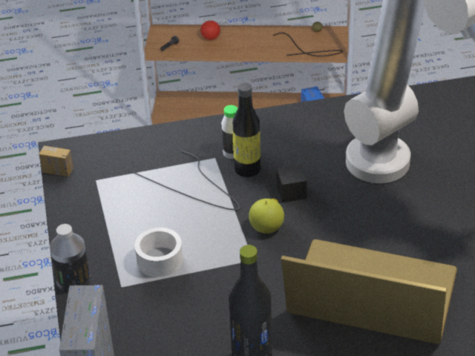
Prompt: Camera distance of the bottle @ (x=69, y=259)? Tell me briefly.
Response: Looks like 2.17 meters.

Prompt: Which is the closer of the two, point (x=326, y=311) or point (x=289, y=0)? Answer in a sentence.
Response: That's point (x=326, y=311).

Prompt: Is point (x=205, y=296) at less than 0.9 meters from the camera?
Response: No

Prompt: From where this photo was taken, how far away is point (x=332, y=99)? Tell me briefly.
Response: 2.69 meters or so.

